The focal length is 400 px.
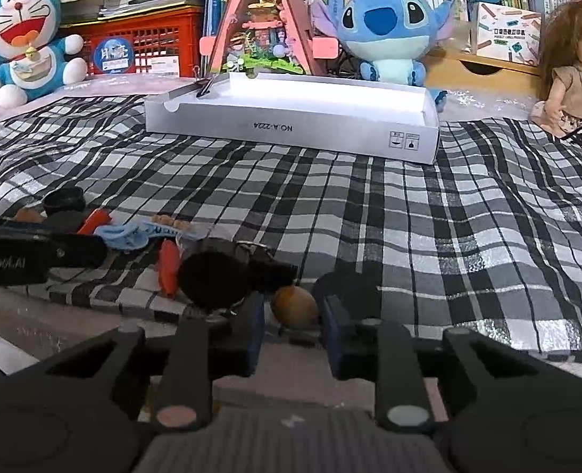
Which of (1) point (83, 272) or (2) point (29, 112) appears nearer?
(1) point (83, 272)

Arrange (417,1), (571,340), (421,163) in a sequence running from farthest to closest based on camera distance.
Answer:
(417,1), (421,163), (571,340)

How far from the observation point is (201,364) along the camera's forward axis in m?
0.074

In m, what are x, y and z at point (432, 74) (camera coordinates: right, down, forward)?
(0.238, -0.268, 0.594)

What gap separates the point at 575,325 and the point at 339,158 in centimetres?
23.7

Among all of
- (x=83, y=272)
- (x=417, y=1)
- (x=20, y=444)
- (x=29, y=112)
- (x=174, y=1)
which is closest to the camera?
(x=20, y=444)

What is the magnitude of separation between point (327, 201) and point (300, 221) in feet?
0.103

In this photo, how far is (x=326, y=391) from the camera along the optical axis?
0.494 feet

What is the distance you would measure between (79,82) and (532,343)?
2.650 feet

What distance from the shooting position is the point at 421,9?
473 millimetres

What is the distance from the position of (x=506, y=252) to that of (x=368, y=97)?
373mm

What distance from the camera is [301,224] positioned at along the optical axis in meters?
0.250

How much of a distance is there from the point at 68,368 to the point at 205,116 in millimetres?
338

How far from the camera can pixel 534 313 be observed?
16.8 centimetres

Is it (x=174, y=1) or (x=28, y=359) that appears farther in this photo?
(x=174, y=1)

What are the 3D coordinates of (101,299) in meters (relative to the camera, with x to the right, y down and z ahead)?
(-0.093, 0.032, 0.177)

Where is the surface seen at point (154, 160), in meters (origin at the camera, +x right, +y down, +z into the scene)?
(-0.120, -0.066, 0.330)

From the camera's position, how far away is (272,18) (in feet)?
1.748

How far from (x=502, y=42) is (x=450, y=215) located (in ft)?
1.571

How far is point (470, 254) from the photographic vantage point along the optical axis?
0.737 feet

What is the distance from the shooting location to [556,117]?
17.12 inches

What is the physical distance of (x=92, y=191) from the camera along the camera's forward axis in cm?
28.7
